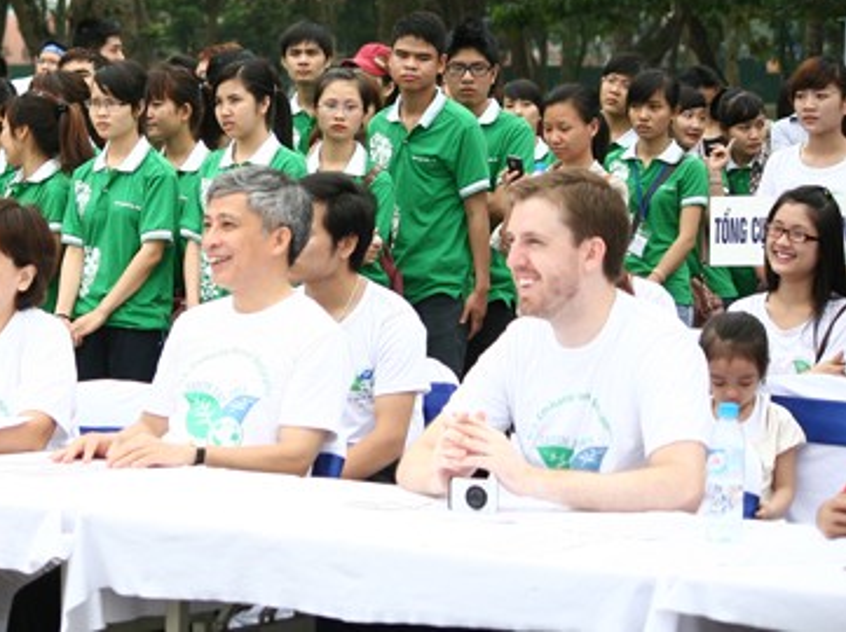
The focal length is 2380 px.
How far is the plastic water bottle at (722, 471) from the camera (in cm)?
535.5
